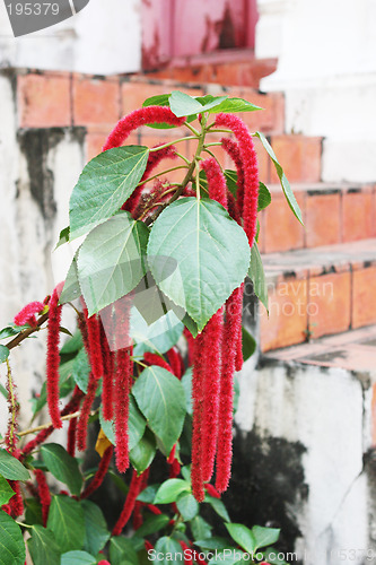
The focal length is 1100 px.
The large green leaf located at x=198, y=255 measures 0.4 ft across.
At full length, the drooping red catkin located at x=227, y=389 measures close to 0.9 ft.
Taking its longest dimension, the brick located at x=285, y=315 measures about 0.6 ft.
